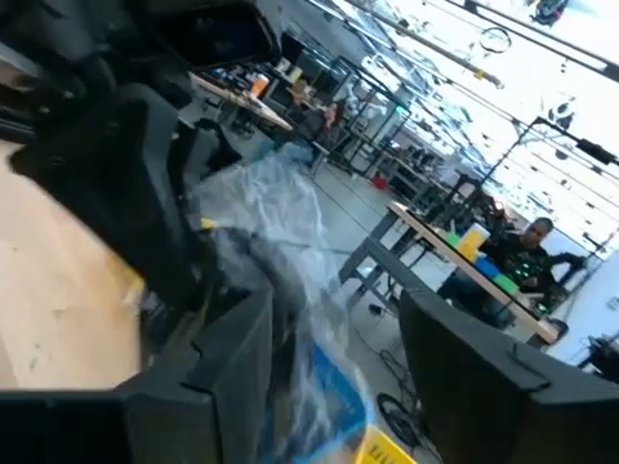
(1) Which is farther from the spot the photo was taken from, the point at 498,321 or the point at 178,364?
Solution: The point at 498,321.
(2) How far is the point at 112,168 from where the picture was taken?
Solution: ~0.16 m.
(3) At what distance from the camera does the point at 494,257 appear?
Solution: ~2.75 m.
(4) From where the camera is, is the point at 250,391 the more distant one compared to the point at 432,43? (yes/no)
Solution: No.
